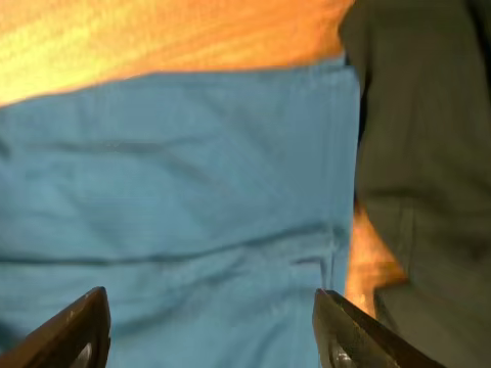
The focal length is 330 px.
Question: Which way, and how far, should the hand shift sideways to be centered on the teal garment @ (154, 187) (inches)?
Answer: left: 2.4in

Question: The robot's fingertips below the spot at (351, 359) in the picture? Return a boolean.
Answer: false

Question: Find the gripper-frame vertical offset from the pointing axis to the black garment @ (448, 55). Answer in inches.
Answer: up: 2.3in

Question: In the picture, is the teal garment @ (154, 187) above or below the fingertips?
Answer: above

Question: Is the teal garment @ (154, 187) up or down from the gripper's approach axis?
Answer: down

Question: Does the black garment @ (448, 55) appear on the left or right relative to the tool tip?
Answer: right

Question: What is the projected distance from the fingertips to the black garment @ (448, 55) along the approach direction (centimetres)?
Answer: 16.0cm

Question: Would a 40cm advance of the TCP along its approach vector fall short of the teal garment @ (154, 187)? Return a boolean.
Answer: false

